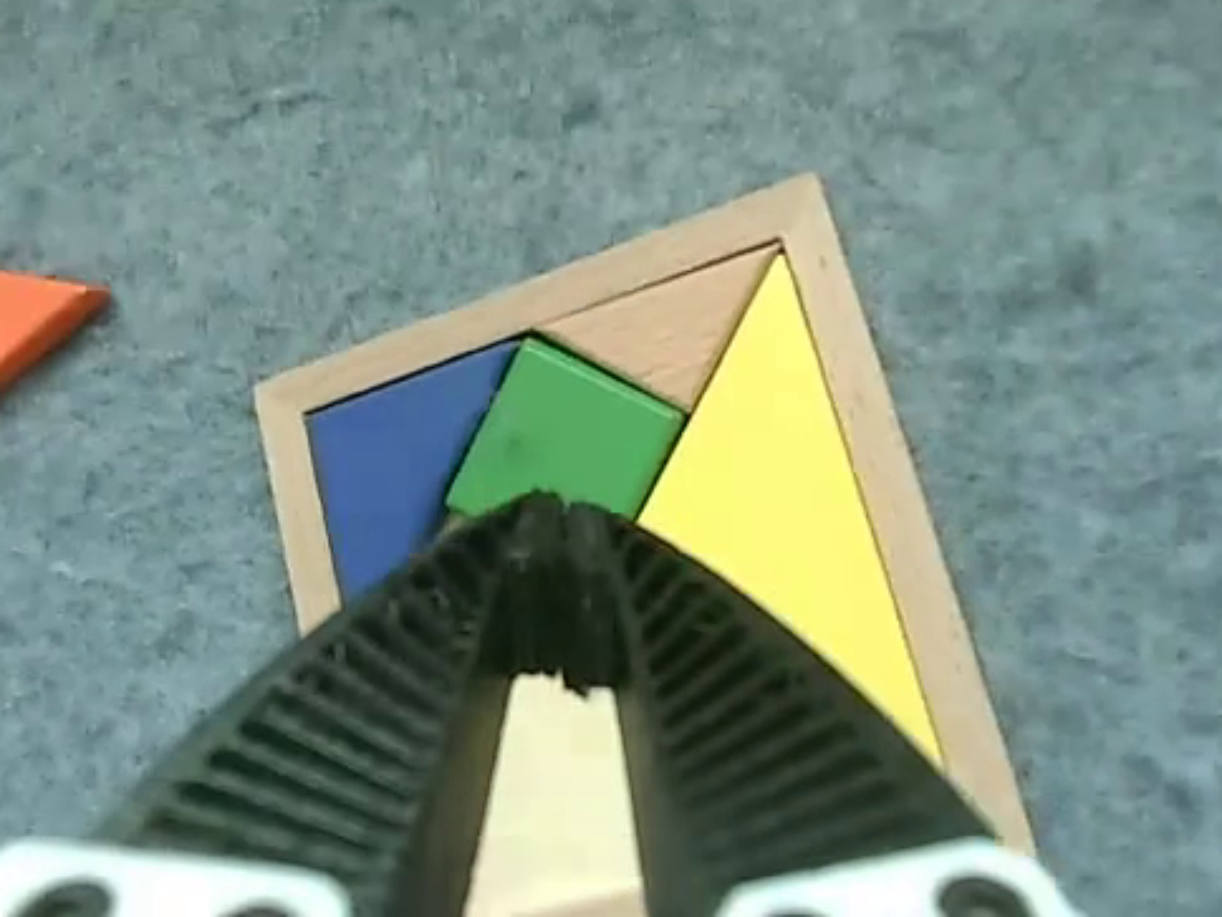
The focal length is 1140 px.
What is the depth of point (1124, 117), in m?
0.195
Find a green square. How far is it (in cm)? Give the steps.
Position in the image: (559, 428)
Edges: (480, 419), (644, 499)
Apparent size = √((644 − 480)² + (499 − 419)²) = 182 px
True size ≈ 3.5 cm
Distance from the camera = focal length × true size / apparent size = 1140 × 3.5 / 182 = 21.9 cm
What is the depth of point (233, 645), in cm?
23.4
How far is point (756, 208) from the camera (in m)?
0.204
